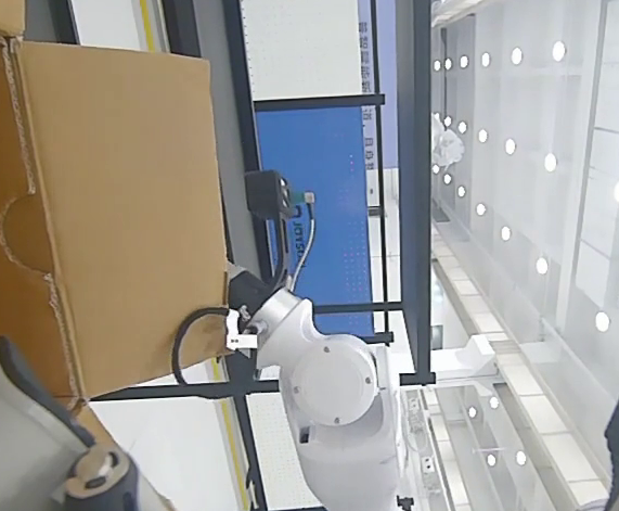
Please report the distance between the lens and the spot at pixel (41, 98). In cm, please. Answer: 33.4
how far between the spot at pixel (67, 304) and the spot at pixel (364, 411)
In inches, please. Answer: 9.6
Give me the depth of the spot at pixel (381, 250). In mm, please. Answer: 3291
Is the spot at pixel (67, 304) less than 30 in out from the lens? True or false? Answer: True.
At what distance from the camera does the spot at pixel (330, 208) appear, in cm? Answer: 312.4
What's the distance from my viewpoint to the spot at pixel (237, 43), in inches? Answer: 44.0
